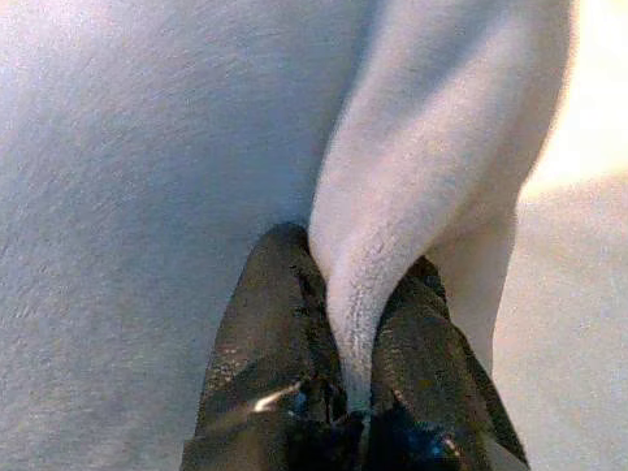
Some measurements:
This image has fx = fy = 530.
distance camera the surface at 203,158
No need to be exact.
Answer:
9cm
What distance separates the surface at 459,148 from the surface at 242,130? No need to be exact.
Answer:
3cm
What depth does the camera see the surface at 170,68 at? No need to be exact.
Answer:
8cm
